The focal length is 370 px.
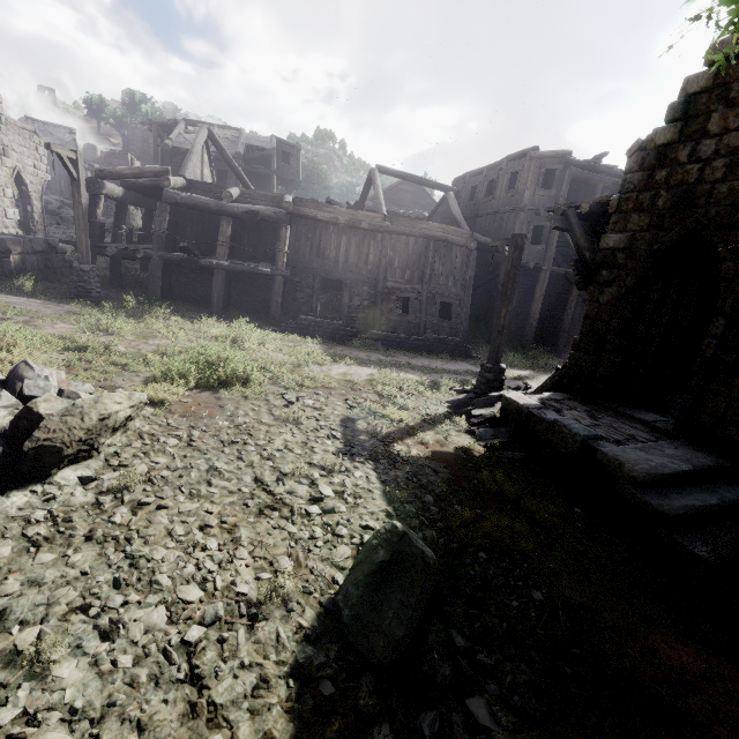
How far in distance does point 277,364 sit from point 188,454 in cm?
509

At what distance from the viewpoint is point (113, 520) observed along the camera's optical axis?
4.09m

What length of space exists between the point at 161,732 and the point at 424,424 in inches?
264

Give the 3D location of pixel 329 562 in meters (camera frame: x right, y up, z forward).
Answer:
(-0.45, -2.19, 4.19)

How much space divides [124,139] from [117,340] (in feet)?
175

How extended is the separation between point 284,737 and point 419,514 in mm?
3058

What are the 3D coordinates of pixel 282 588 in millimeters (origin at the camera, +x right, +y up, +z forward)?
(-885, -2222, 3752)

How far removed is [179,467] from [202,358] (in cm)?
454

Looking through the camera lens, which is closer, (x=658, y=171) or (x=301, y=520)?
(x=301, y=520)

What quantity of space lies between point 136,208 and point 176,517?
4700cm

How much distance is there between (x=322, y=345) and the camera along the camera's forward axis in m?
13.6

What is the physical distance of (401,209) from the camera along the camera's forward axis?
3516cm

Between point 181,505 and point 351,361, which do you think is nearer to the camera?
point 181,505

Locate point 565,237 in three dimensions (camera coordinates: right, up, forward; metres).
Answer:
(11.04, 7.46, 20.84)

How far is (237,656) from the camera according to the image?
3.09 meters

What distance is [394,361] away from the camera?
13.5 m

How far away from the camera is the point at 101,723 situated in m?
2.53

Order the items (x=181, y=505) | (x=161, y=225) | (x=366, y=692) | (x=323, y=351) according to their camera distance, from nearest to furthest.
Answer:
(x=366, y=692)
(x=181, y=505)
(x=323, y=351)
(x=161, y=225)

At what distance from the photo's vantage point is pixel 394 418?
8453mm

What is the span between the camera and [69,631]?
9.79 feet

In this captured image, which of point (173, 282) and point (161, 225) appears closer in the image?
point (161, 225)

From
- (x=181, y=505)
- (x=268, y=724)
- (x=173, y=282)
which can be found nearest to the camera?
(x=268, y=724)

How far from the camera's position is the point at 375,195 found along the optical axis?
19578 mm
